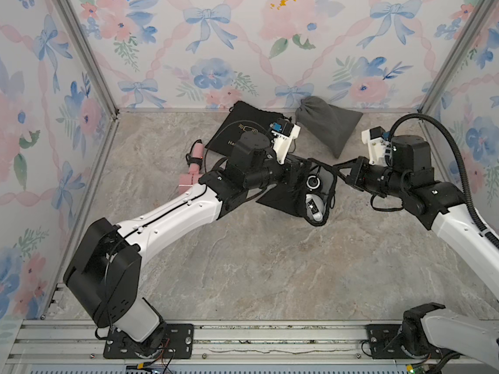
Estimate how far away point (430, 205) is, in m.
0.551
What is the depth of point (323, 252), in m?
0.896
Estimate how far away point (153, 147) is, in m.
1.120
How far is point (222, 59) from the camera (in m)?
1.103
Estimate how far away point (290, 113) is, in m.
1.227
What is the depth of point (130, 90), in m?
1.189
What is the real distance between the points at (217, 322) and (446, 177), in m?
0.856
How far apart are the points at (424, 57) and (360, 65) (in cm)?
20.7
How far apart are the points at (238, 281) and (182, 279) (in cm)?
14.6
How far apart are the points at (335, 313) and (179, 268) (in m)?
0.411
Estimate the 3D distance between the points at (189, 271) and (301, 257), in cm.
30.4
